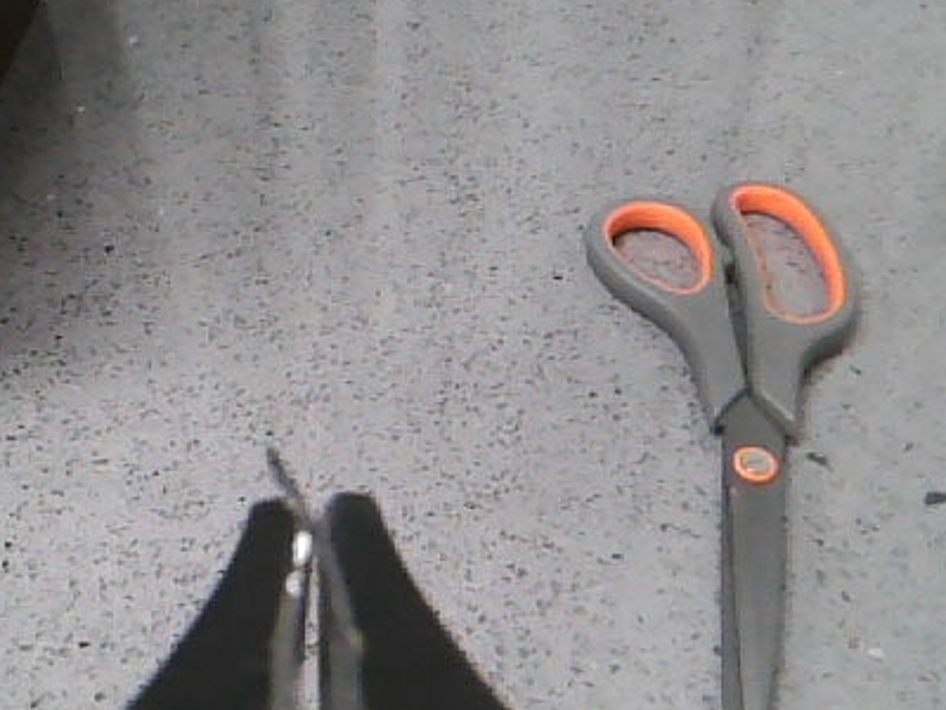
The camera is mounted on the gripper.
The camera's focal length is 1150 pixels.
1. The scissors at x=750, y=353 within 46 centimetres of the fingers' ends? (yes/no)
Yes.
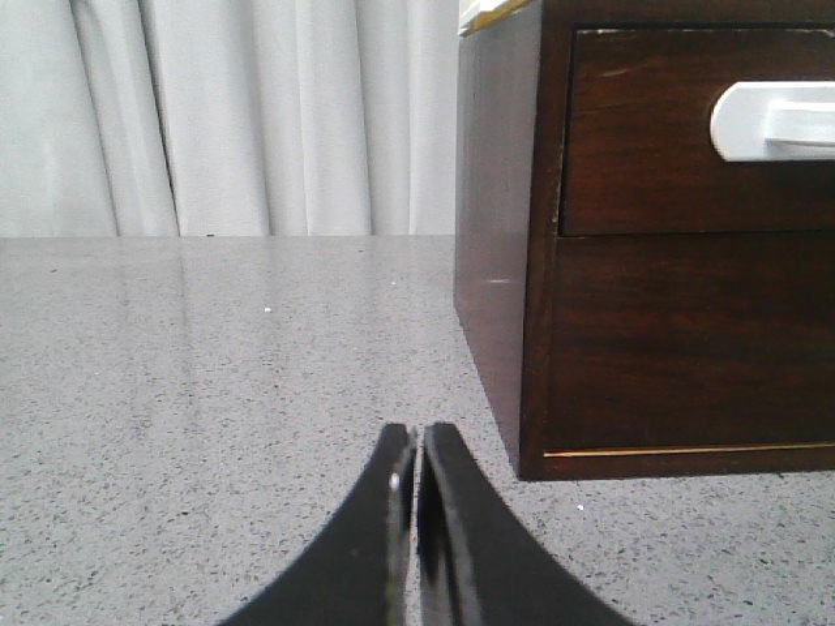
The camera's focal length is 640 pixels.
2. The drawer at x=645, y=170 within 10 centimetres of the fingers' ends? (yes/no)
No.
